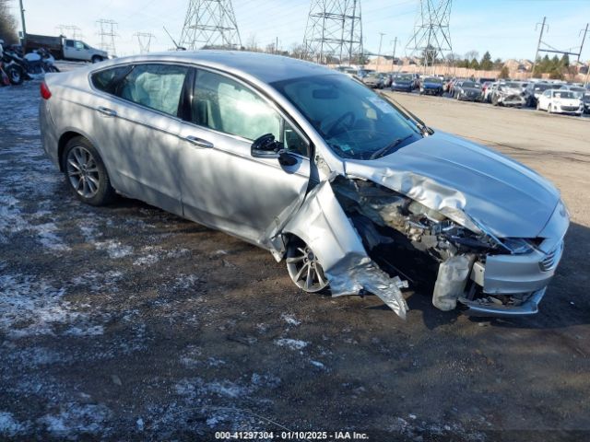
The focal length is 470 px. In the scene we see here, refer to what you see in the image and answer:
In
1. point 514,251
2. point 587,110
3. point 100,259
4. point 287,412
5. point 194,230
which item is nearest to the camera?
point 287,412

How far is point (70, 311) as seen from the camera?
3242mm

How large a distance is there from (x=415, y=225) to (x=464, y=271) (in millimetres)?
456

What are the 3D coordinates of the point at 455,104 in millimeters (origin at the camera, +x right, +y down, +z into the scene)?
(10603, -7687, 30922)

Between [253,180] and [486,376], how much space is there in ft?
7.07

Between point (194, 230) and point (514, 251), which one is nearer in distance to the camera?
point (514, 251)

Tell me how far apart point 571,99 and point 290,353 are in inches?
1210

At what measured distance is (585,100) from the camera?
30172 millimetres

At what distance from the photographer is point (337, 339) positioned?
3215 millimetres

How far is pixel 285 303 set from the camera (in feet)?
11.8

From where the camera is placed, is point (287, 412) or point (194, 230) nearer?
point (287, 412)

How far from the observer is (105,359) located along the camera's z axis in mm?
2801

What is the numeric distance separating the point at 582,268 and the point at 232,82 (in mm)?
3759

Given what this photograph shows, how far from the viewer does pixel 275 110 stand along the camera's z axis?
12.2 feet

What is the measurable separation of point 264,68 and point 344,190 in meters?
1.42

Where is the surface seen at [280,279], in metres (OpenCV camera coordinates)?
(-0.12, 0.49, 3.96)

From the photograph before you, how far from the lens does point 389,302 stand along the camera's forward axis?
3.20m

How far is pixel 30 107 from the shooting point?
1297cm

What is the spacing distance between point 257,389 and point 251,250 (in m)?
1.89

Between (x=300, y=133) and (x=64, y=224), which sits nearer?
(x=300, y=133)

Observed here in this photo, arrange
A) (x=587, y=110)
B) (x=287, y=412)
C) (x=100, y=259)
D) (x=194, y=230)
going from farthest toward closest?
(x=587, y=110) → (x=194, y=230) → (x=100, y=259) → (x=287, y=412)

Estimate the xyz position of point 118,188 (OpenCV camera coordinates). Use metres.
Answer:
(-1.79, -0.33, 4.77)

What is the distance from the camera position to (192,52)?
4637mm
